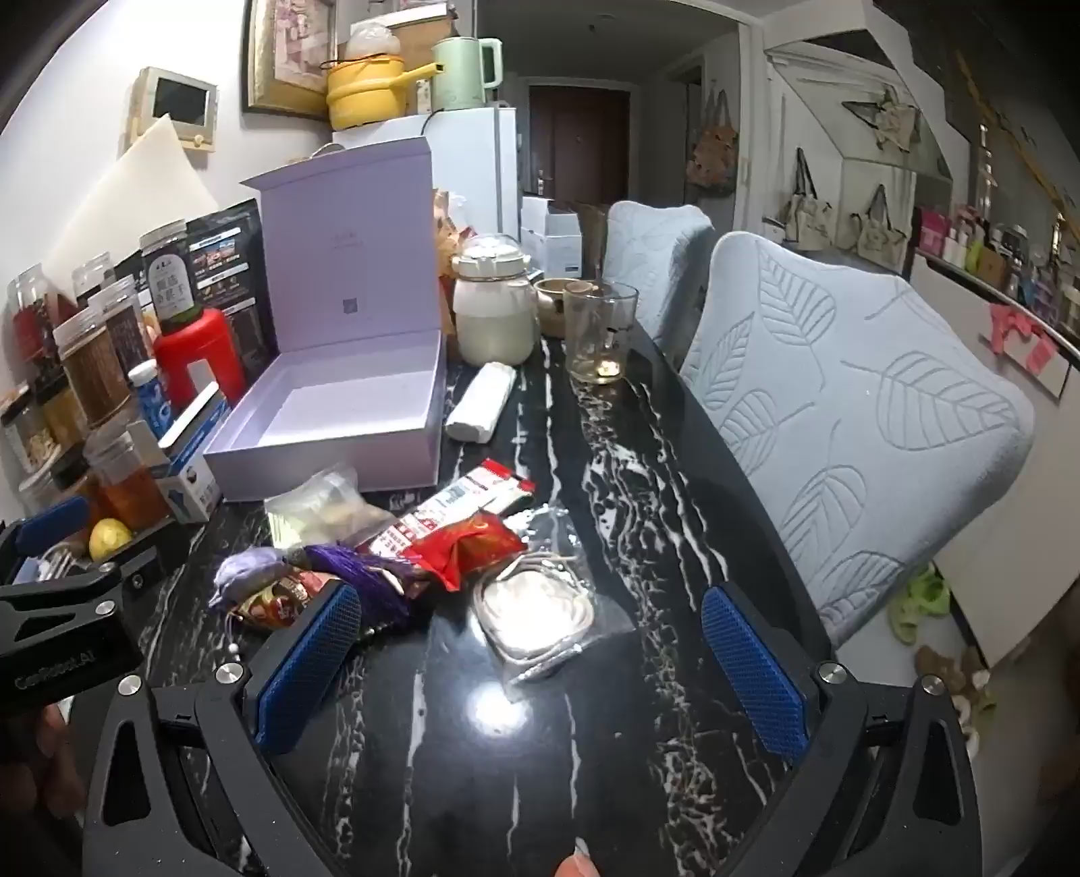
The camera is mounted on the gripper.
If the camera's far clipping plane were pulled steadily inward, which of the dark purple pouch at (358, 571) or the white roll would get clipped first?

the white roll

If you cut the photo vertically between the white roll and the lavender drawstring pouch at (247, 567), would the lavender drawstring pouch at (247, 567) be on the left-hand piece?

yes

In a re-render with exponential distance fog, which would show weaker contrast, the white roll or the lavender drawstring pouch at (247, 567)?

the white roll

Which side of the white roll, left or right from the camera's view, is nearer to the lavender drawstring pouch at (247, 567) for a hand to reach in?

left

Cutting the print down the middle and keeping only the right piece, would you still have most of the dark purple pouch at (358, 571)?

no

